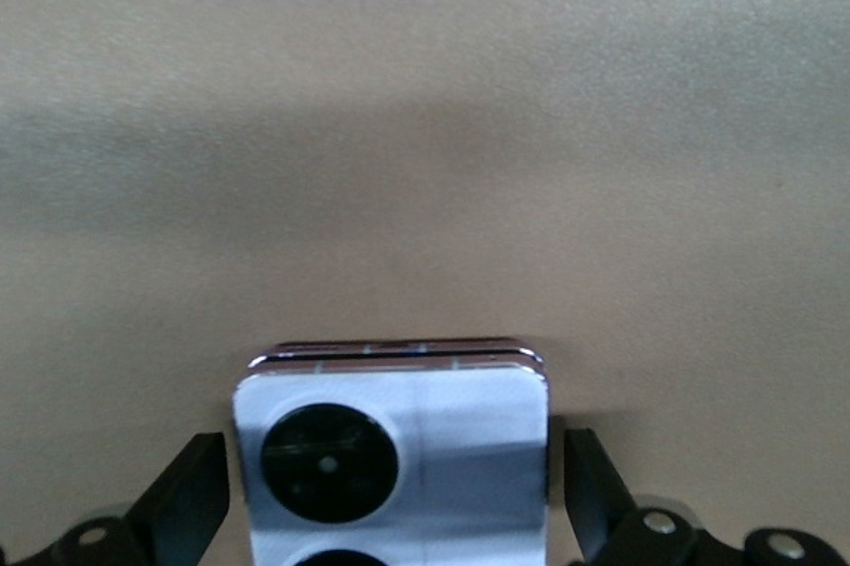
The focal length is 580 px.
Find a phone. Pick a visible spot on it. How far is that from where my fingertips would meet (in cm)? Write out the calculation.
Where the fingertips would meet: at (396, 440), depth ≈ 16.4 cm
Phone: at (390, 460), depth ≈ 13.1 cm
Forward = object depth - fingertip depth = 13.1 - 16.4 = -3.3 cm
Right of the fingertips ≈ 0.1 cm
Down from the fingertips ≈ -0.7 cm
Straight-line distance = √(forward² + right² + down²) = √((-3.3)² + 0.1² + (-0.7)²) = 3.4 cm
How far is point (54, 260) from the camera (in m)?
0.14
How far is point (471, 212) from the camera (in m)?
0.14
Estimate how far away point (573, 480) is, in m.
0.14
